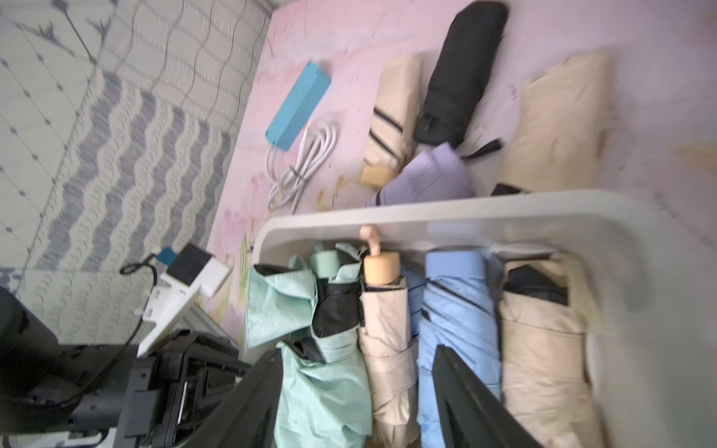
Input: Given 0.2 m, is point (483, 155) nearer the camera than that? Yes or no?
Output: no
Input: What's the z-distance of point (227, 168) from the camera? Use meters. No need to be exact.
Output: Approximately 0.67 m.
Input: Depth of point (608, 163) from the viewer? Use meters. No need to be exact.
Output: Roughly 0.23 m.
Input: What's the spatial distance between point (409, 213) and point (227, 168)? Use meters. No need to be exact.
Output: Estimated: 0.64 m.
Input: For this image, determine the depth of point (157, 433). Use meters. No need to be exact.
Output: I'd say 0.19 m.
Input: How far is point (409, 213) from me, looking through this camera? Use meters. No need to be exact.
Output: Its depth is about 0.17 m.
